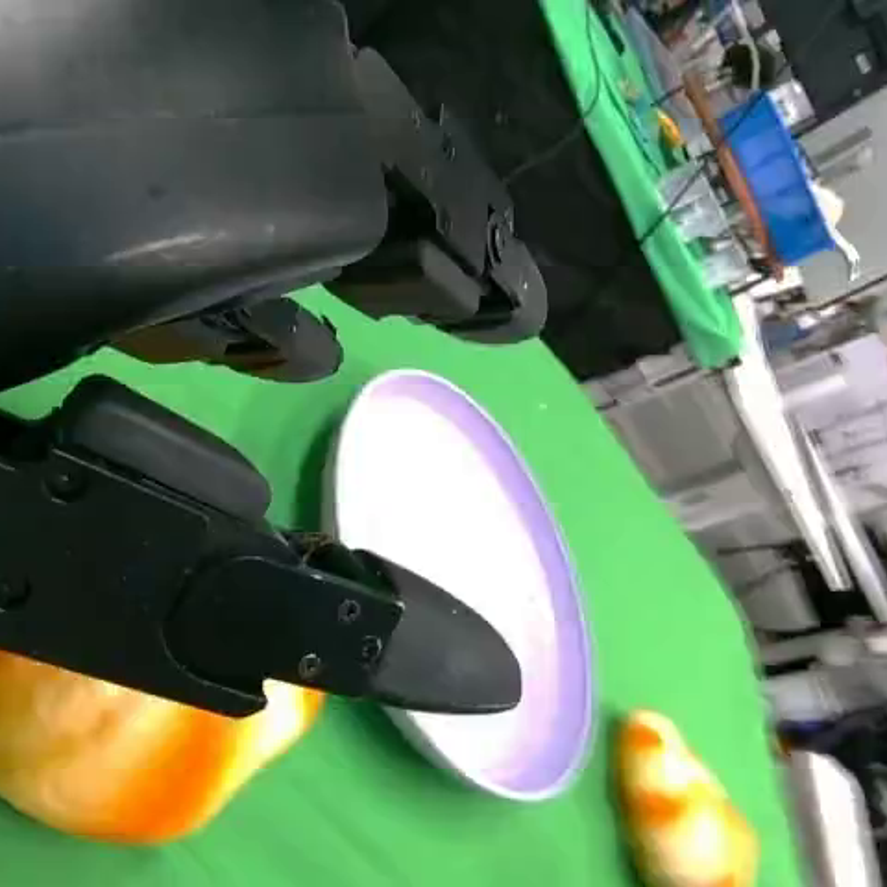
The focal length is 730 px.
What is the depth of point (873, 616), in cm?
249.4
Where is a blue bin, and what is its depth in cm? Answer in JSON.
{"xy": [771, 156], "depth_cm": 99.8}
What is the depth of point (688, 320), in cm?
104.6
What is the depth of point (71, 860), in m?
0.170
